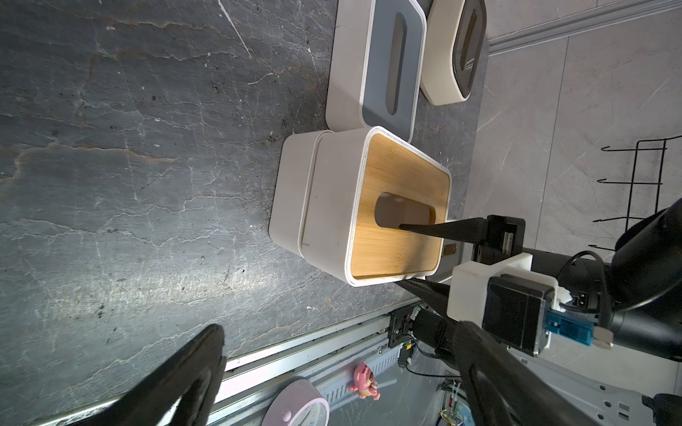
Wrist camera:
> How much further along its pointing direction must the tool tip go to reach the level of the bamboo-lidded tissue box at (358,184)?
The bamboo-lidded tissue box at (358,184) is 4.2 in ahead.
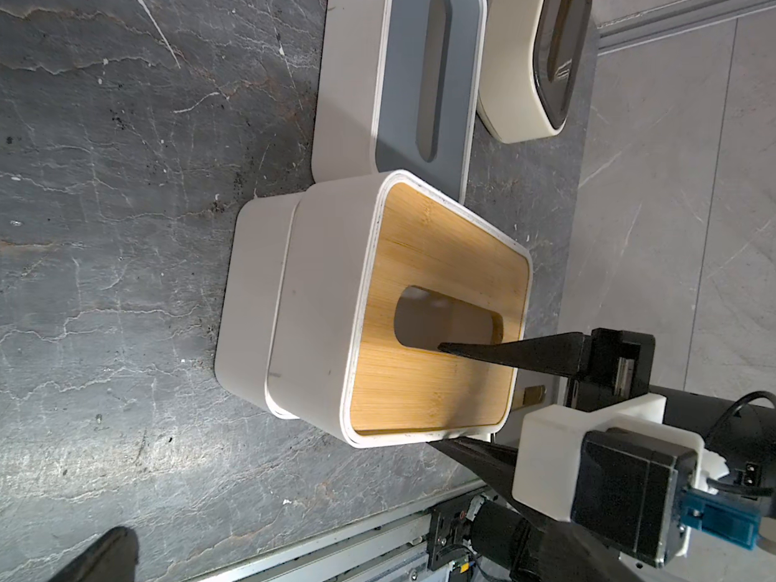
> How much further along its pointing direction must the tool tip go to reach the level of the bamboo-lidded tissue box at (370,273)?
The bamboo-lidded tissue box at (370,273) is 4.4 in ahead.
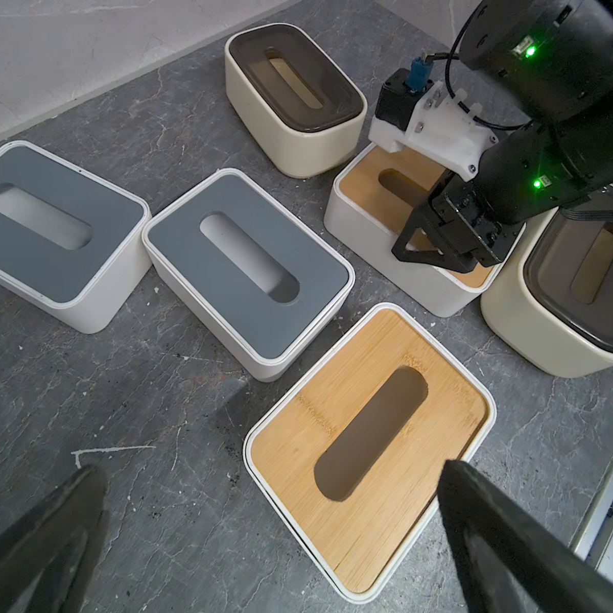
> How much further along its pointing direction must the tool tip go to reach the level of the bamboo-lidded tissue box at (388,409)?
The bamboo-lidded tissue box at (388,409) is 5.4 in ahead.
